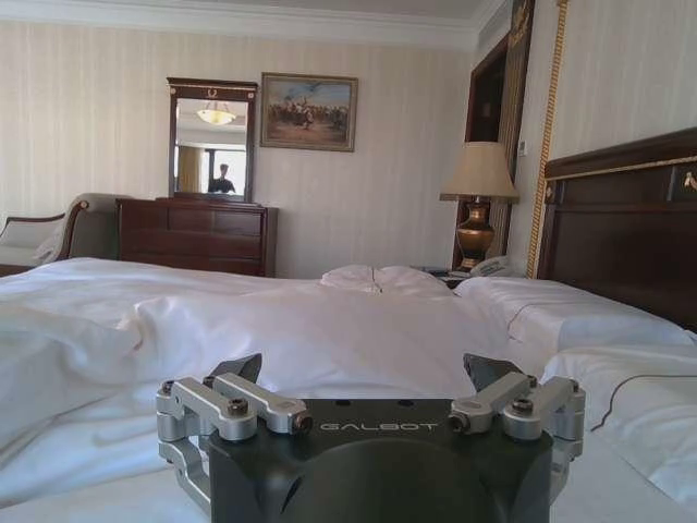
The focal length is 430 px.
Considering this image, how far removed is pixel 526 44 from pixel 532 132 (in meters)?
0.55

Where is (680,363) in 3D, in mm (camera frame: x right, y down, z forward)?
(604, 177, 758)

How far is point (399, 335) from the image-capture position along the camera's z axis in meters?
0.43

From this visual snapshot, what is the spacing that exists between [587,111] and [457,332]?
166.4 centimetres

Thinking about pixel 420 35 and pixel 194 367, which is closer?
pixel 194 367

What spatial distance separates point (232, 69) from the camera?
354.4 centimetres

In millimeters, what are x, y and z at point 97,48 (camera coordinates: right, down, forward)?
(-2047, -1803, 3526)

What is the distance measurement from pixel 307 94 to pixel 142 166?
1.55 metres

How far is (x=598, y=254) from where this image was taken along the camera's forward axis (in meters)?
1.53

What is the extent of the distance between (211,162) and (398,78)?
171.4 centimetres

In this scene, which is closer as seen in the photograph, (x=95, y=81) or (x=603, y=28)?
(x=603, y=28)

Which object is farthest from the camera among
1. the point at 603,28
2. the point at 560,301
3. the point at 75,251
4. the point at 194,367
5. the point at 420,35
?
the point at 420,35

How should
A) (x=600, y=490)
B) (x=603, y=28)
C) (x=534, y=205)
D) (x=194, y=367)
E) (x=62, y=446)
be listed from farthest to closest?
1. (x=534, y=205)
2. (x=603, y=28)
3. (x=600, y=490)
4. (x=194, y=367)
5. (x=62, y=446)

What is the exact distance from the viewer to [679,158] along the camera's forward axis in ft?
3.83

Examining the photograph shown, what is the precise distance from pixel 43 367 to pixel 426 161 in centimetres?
356.5

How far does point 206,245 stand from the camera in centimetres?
324.4

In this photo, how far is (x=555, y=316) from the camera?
1134 millimetres

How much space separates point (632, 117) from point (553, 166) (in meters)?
0.40

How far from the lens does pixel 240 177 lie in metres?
3.63

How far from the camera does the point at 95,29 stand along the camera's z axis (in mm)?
3507

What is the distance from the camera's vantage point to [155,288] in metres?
1.33

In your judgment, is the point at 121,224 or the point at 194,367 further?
the point at 121,224

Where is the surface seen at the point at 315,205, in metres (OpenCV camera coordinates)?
(-0.240, -0.511, 3.690)
